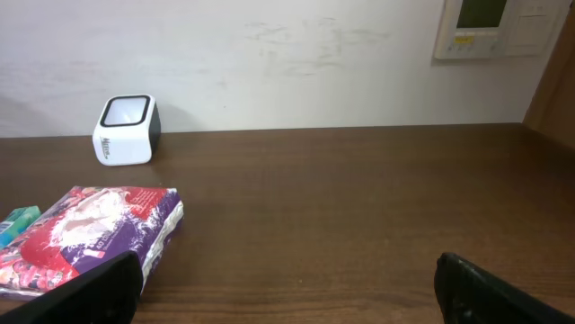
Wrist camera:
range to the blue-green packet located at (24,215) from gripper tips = 34.6 cm
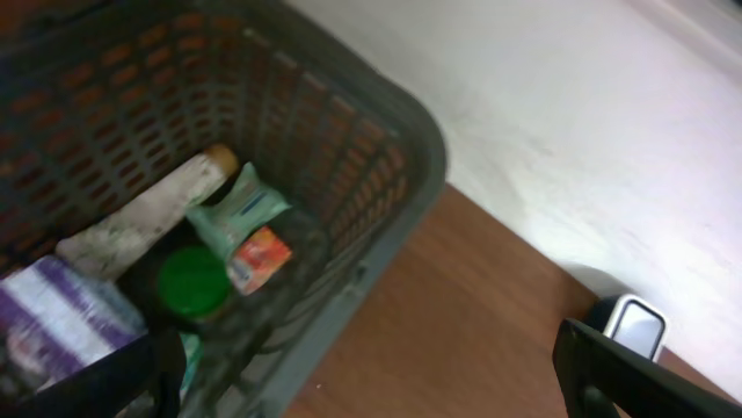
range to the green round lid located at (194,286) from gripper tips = 32.9 cm
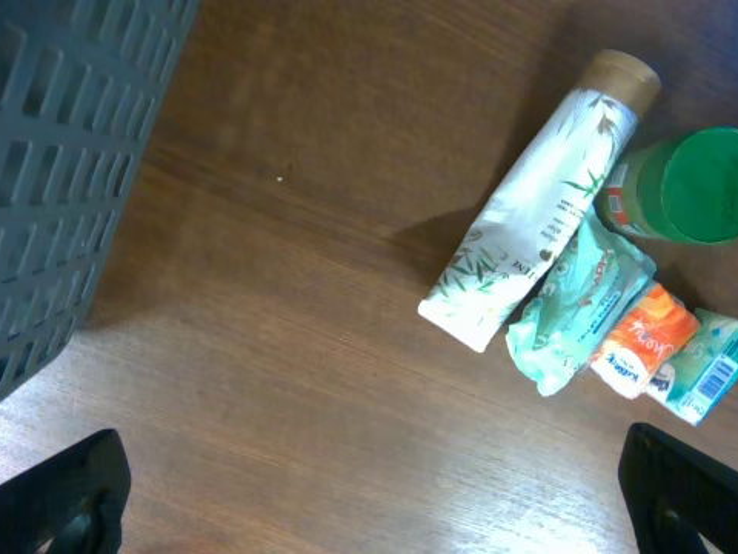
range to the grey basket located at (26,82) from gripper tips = 17.5 cm
